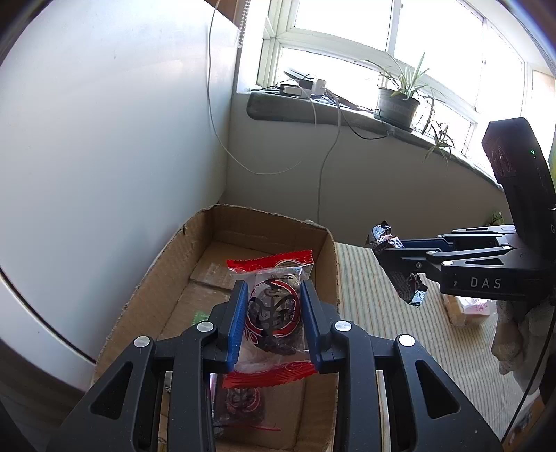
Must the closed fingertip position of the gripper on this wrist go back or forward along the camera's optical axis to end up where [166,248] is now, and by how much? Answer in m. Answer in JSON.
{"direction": "forward", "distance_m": 0.066}

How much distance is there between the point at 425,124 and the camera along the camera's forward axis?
1.425ft

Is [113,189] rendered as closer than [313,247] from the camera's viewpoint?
Yes

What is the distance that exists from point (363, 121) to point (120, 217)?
599 millimetres

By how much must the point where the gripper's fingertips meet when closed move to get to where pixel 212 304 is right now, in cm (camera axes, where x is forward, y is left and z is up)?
(9.0, 6.8, -4.6)

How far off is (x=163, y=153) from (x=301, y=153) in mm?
411

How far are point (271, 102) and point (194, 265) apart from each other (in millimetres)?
476

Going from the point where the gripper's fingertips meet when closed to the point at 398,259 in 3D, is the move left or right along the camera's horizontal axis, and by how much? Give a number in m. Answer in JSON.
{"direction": "right", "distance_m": 0.098}

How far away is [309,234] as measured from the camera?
0.881 feet

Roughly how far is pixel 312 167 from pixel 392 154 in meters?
0.25

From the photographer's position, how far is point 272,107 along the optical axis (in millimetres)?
515

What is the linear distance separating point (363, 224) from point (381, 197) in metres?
0.11

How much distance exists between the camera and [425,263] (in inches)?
4.67

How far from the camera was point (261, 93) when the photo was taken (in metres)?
0.50

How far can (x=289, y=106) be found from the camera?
50.9 centimetres

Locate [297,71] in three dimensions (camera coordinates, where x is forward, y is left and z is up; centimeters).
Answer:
(95.7, -13.2, 90.4)

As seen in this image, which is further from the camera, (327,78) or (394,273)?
(327,78)

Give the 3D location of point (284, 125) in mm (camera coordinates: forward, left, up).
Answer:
(541, -30, 293)

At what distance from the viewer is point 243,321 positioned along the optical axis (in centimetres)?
9.3

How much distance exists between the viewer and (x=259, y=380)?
8.4cm

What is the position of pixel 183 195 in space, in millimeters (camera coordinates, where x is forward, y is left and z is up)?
(370, 169, 66)

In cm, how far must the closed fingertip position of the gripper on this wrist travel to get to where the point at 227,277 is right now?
13.2

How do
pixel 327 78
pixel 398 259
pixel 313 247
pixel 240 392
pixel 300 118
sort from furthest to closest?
pixel 327 78 > pixel 300 118 > pixel 313 247 > pixel 398 259 > pixel 240 392

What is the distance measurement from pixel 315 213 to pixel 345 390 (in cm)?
66.1

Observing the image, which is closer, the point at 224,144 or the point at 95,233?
the point at 95,233

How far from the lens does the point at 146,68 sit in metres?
0.16

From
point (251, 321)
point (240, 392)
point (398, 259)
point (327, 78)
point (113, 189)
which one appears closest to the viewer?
point (251, 321)
